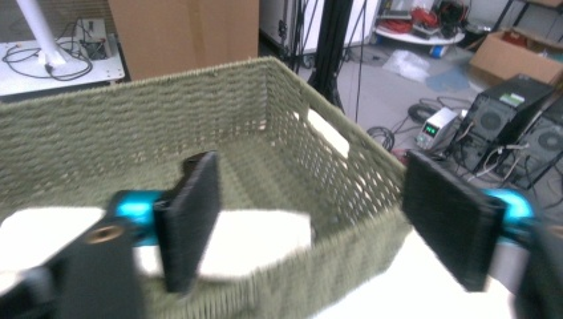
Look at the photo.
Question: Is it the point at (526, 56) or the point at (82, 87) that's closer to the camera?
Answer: the point at (82, 87)

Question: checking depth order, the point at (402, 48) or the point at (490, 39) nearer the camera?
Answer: the point at (490, 39)

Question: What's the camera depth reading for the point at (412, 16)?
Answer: 243 cm

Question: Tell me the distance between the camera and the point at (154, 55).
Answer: 147 cm

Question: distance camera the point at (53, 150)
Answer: 31 cm

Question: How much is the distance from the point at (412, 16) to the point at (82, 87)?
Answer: 248 cm

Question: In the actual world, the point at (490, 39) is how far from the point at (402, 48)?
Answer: 63 cm

